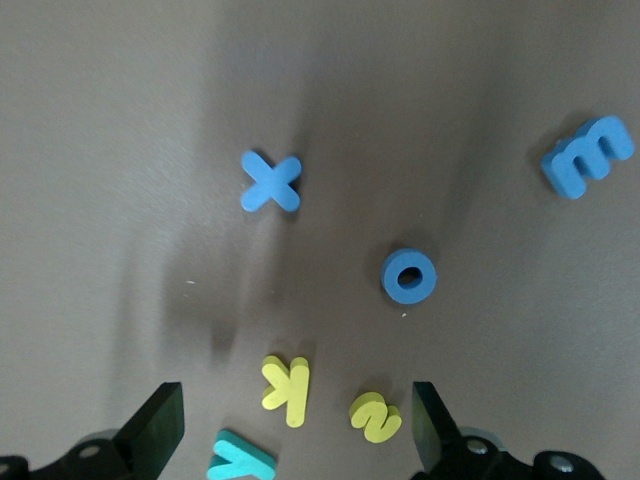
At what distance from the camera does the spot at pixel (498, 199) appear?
0.179 meters

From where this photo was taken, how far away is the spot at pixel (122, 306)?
0.170 meters

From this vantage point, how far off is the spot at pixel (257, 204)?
0.161 meters

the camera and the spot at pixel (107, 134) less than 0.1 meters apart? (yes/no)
No

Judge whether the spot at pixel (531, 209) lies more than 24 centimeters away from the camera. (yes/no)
No

